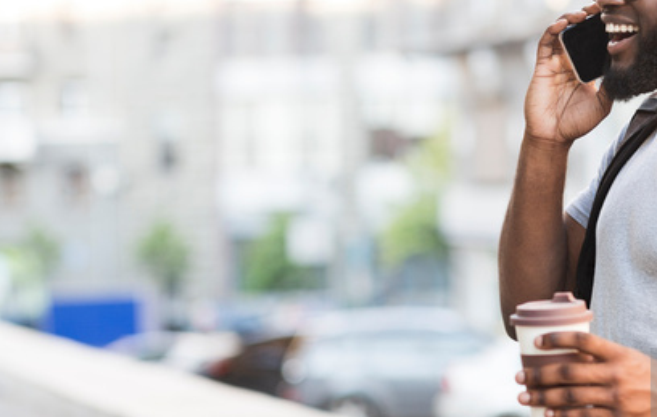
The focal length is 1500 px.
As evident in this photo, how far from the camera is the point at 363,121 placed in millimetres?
58719

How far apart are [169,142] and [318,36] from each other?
7198mm

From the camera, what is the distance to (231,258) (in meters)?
59.3

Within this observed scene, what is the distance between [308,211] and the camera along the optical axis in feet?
190

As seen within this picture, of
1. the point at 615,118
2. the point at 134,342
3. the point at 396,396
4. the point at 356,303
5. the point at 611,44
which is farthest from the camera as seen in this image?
the point at 356,303

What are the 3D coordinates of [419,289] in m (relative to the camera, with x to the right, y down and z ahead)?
(3.46, 3.06, 56.98)

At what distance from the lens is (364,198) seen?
58.8m

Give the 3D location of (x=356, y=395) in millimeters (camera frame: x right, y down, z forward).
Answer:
(388, 2559, 20627)

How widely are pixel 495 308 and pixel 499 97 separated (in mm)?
5168

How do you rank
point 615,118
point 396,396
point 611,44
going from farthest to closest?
point 615,118, point 396,396, point 611,44

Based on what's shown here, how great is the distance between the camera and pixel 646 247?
1.93m

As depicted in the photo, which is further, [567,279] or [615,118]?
[615,118]

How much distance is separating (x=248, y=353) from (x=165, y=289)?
118 feet

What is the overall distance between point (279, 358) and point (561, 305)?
70.5 feet

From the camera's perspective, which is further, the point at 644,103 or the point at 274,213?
the point at 274,213

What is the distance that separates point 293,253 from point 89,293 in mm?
18618

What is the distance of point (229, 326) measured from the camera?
4417 centimetres

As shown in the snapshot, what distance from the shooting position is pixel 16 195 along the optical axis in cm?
5987

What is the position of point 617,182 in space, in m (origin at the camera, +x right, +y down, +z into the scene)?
(0.41, -0.04, 2.11)

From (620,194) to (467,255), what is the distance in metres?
33.6

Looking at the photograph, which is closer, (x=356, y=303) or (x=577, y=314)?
(x=577, y=314)

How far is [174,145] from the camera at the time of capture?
59543 millimetres

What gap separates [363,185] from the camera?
193 ft
